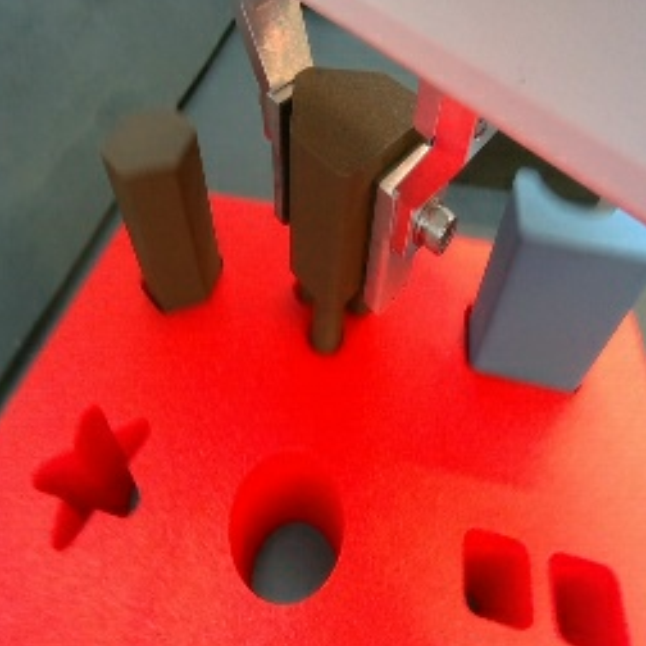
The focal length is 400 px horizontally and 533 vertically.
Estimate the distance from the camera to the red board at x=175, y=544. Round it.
12 cm
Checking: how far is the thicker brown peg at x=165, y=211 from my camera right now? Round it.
14 cm
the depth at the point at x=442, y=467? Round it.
13 cm
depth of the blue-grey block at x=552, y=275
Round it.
12 cm
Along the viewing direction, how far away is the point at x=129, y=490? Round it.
16 cm
